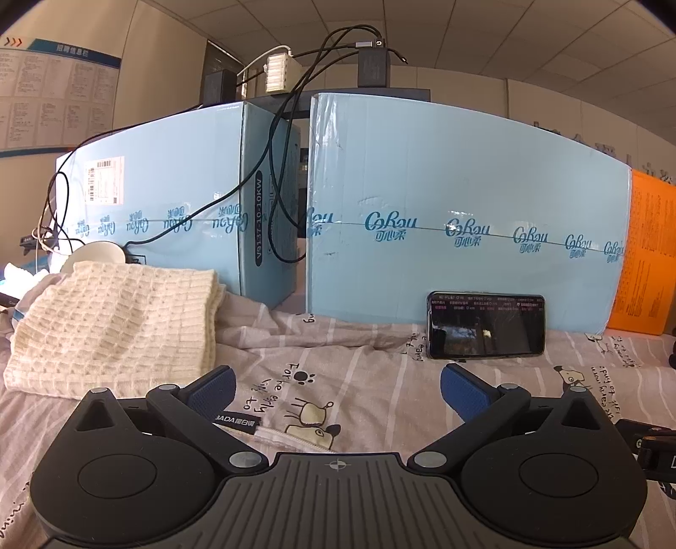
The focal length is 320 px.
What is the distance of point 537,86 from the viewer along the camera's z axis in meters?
2.836

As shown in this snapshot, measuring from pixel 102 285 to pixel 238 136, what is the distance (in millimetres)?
230

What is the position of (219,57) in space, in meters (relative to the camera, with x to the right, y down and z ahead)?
(-1.393, -2.695, 2.697)

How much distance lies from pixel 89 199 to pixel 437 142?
1.755 ft

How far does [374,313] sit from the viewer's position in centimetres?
34.9

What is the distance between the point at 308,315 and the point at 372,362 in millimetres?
96

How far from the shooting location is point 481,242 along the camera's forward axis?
0.323 m

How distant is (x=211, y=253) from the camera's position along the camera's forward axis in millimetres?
356

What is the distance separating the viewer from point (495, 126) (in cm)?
28.3

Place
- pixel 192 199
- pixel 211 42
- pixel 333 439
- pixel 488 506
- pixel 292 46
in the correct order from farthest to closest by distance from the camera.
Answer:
pixel 292 46
pixel 211 42
pixel 192 199
pixel 333 439
pixel 488 506

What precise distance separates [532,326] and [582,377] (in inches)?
4.06

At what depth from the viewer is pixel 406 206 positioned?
312mm

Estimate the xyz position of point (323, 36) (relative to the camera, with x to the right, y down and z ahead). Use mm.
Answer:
(-180, -2737, 2566)

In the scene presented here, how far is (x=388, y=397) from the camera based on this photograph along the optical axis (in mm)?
252

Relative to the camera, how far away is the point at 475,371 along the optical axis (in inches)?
10.64

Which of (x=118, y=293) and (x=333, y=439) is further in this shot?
(x=118, y=293)

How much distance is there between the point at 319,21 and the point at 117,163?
3.073 m

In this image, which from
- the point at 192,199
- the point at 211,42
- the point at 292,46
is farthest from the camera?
the point at 292,46

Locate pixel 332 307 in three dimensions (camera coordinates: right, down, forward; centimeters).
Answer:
(-0.8, 1.8, 34.7)

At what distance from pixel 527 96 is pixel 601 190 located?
13.387 feet

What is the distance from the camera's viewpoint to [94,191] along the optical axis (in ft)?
1.256

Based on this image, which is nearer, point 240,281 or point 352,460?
point 352,460

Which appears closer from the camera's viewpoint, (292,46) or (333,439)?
(333,439)
